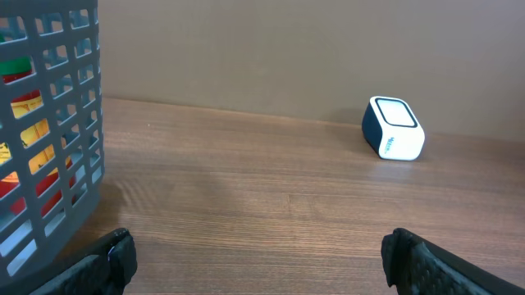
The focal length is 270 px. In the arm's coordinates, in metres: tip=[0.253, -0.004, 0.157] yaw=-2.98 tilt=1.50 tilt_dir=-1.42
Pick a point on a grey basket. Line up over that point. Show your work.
Grey basket: at (61, 36)
Where the gripper would land: below the picture
Gap right in the picture ≈ -0.158 m
Gap up in the picture ≈ 0.148 m
Picture right, in the arm's axes = (cos(yaw), sin(yaw)) = (cos(-2.98), sin(-2.98)) = (-0.987, -0.161)
Picture up, in the arm's axes = (-sin(yaw), cos(yaw)) = (0.161, -0.987)
Move = gap right × picture right + gap up × picture up = -0.158 × (-0.987, -0.161) + 0.148 × (0.161, -0.987) = (0.180, -0.121) m
Goal = tip + move = (0.253, -0.004) + (0.180, -0.121) = (0.433, -0.125) m
Distance to move = √(0.180² + (-0.121)²) = 0.217 m
Lined up before the move (within 0.02 m)? 0.217 ≥ 0.02, so no
